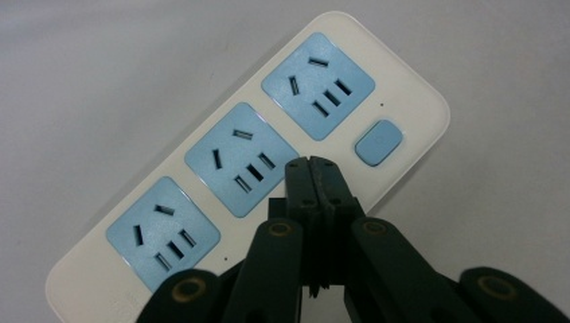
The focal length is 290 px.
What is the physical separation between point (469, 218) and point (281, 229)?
111 mm

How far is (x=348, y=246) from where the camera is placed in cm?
7.0

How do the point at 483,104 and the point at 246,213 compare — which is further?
the point at 483,104

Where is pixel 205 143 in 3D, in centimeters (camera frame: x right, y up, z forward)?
(-3.2, 0.7, 11.7)

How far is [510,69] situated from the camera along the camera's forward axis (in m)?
0.145

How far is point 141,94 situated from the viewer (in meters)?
0.153

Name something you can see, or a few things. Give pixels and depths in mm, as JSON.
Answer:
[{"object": "power strip", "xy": [235, 175], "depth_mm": 115}]

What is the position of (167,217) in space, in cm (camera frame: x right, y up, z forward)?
(-4.6, -2.2, 11.4)

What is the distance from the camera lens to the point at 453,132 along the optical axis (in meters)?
0.142

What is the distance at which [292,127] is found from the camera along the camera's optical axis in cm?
11.6

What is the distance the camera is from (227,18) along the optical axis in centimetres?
15.7

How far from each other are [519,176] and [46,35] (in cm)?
25.7

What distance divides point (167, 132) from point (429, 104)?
0.402ft

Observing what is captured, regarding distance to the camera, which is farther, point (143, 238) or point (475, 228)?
point (475, 228)

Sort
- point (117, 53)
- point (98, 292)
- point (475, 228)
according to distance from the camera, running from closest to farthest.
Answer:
point (98, 292), point (475, 228), point (117, 53)

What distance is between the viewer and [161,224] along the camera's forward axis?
11.3 cm

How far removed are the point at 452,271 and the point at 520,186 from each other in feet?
0.170

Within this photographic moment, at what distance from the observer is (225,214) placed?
11.3 cm
